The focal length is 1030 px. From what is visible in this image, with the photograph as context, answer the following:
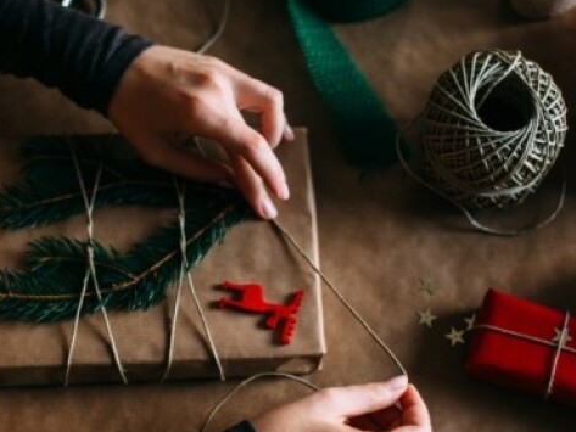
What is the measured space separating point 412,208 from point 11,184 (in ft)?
1.11

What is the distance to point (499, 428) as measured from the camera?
32.1 inches

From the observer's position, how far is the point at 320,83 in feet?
3.09

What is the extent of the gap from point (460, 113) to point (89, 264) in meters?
0.31

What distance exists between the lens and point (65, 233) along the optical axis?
81cm

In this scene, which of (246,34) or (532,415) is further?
(246,34)

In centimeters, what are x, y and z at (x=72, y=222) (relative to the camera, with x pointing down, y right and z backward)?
(0, -17, -82)

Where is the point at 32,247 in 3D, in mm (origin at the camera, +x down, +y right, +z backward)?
(25, -200, -804)

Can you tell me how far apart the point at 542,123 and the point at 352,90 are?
0.20 metres

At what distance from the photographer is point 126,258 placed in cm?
81

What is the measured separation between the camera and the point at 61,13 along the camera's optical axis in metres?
0.84

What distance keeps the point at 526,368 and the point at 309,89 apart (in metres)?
0.32

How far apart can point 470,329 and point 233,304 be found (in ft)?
0.65

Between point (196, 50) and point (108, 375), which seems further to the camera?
point (196, 50)

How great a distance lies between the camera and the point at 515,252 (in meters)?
0.88

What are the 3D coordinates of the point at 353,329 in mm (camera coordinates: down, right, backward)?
(93, 54, -848)

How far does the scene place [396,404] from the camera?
0.79 meters

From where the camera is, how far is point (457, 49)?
97 cm

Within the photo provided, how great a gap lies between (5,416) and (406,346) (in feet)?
1.06

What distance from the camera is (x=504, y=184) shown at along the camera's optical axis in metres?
0.83

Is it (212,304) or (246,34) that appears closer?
(212,304)
